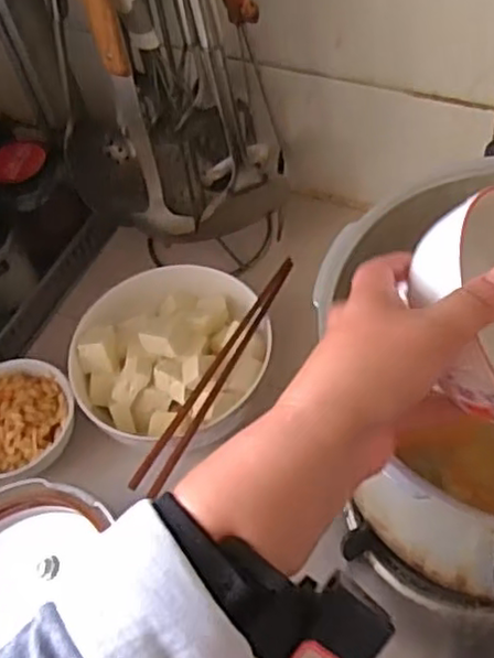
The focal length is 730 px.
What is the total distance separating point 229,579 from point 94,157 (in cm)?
56.3

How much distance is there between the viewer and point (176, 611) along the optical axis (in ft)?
0.796

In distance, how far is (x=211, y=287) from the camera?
0.685 m

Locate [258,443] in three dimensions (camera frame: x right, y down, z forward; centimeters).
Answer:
(0.4, 4.2, 27.0)

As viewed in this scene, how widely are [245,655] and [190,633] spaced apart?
0.085ft

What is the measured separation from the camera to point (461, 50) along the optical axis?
0.591 m

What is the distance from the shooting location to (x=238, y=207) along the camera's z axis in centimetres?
66.8

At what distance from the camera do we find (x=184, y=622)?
0.242 meters

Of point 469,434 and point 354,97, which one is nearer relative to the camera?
point 469,434

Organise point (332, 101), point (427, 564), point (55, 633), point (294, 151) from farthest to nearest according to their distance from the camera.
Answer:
point (294, 151) > point (332, 101) > point (427, 564) > point (55, 633)

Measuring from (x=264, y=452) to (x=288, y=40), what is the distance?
0.499 metres

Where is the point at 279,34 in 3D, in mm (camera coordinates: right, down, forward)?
(30, -273, 653)

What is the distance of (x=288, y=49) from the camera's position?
2.174 ft

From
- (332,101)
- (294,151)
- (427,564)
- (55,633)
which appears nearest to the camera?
(55,633)

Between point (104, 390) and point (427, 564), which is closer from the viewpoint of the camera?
point (427, 564)

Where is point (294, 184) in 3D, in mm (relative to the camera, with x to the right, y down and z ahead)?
(53, -160, 794)

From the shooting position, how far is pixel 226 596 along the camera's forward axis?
0.813ft

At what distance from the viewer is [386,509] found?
1.525 feet

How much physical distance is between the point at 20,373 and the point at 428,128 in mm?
437

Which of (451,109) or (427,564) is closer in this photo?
(427,564)

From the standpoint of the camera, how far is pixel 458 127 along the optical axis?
64.2 cm

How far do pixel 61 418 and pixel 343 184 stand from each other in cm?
37.7
